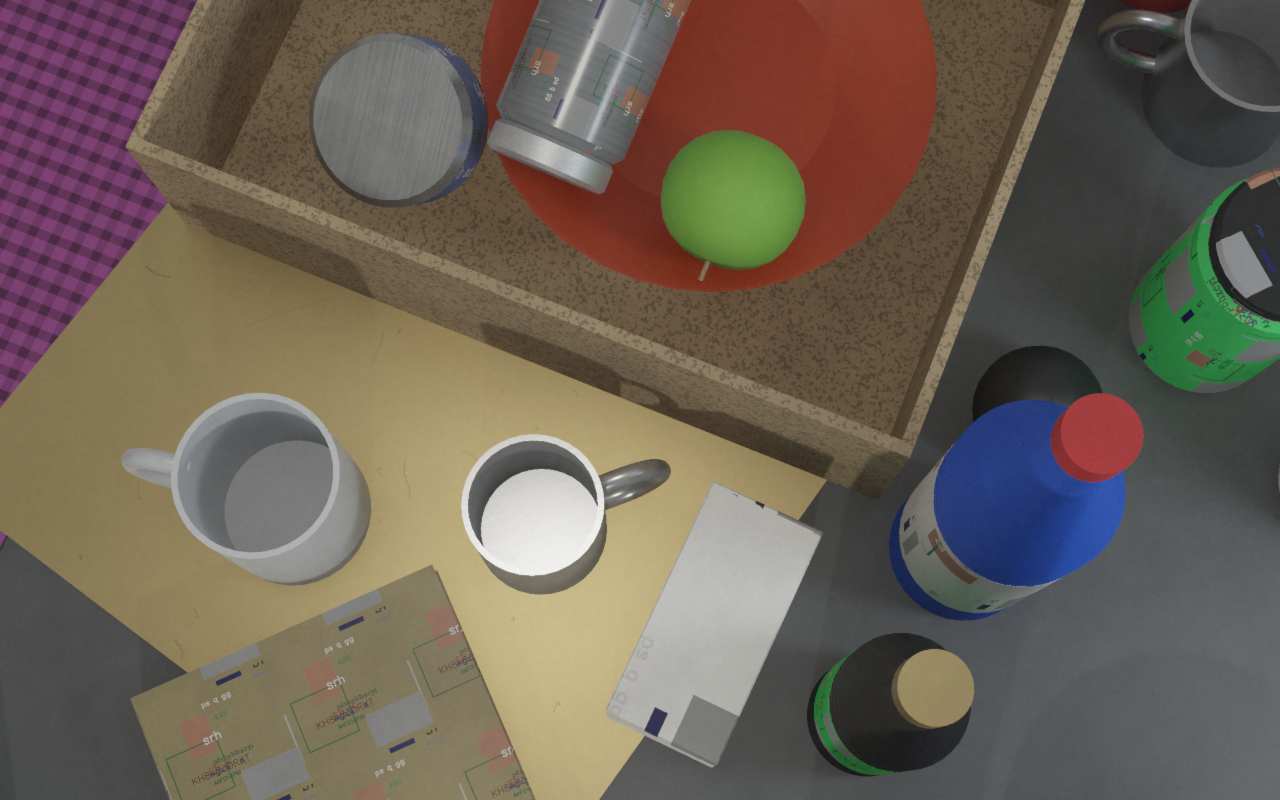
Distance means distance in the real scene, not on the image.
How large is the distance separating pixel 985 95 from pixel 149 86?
48.55 inches

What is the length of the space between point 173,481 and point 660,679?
0.809ft

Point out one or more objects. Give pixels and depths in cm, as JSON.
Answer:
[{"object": "bottle", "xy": [891, 706], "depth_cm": 75.1}, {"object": "can", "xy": [398, 120], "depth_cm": 90.9}]

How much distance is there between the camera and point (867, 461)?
89.7cm

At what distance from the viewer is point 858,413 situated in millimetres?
980

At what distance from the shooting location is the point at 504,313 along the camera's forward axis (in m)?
0.905

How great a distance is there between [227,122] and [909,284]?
0.374 meters

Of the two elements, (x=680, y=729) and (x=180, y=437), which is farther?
(x=180, y=437)

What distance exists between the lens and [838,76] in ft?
3.146

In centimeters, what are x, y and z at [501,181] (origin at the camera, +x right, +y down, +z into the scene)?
(-7.5, -11.8, 100.7)

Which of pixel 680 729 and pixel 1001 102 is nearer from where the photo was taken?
pixel 680 729

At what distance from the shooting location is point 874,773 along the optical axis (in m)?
0.879

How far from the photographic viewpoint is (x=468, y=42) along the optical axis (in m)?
1.025

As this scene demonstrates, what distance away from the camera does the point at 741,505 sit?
0.895 meters

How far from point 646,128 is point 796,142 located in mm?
77

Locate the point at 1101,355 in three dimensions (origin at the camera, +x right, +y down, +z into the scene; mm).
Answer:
(246, -24, 991)

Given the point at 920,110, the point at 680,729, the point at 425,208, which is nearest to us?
the point at 680,729

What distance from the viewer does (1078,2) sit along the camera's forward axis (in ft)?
2.966
